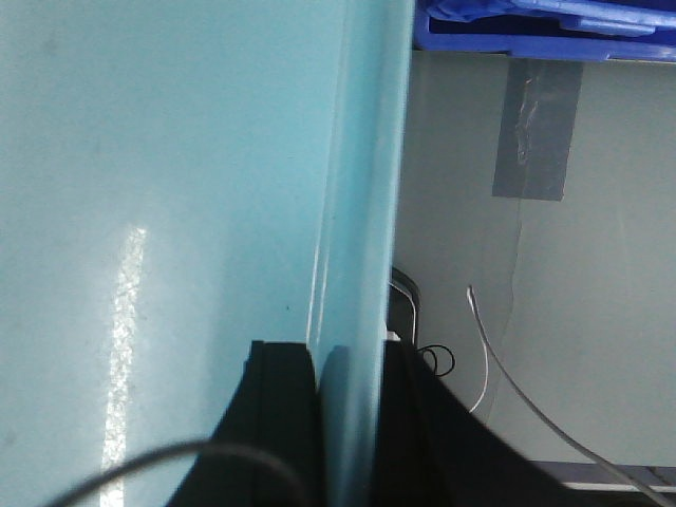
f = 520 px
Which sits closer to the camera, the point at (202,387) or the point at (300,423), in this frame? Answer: the point at (300,423)
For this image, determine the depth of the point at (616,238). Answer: about 103.1 cm
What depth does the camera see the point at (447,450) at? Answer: about 7.6 cm
